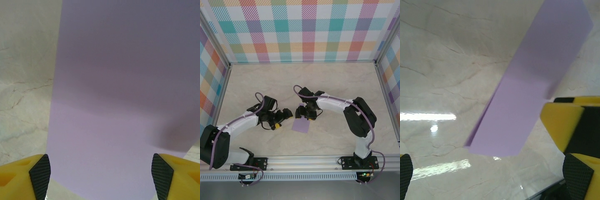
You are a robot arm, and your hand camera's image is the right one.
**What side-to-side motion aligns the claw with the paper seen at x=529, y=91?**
Right: 5.0 cm.

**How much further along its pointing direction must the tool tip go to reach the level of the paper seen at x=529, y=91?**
10.6 cm.

